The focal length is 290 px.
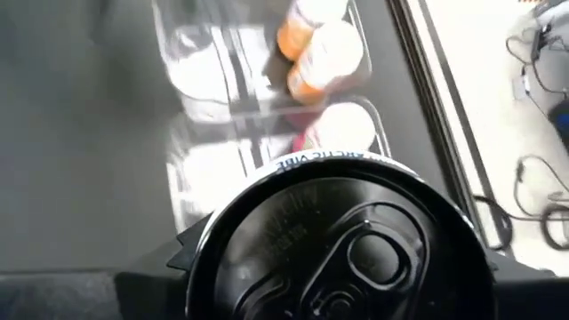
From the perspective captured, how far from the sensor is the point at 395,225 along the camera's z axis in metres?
0.069

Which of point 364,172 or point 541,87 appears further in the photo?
point 541,87

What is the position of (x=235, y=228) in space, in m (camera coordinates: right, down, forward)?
(-0.012, 0.017, 0.072)

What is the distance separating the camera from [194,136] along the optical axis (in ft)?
1.303

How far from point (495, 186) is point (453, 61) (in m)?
0.871

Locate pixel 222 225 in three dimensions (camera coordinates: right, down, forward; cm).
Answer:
(-1.6, 1.6, 7.2)

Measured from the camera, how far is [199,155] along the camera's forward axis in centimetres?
39.4

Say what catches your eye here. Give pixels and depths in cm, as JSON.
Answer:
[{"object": "grey can", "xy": [338, 235], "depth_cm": 6.8}]

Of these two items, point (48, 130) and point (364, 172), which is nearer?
point (364, 172)

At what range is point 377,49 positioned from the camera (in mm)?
529

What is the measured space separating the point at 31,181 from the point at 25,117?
0.078 metres

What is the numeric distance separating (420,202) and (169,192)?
1.167ft

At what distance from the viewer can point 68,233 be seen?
0.331 metres

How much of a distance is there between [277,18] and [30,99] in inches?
14.22

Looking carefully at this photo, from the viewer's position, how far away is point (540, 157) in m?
2.014

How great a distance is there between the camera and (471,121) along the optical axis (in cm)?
188.8

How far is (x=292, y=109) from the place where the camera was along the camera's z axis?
450mm
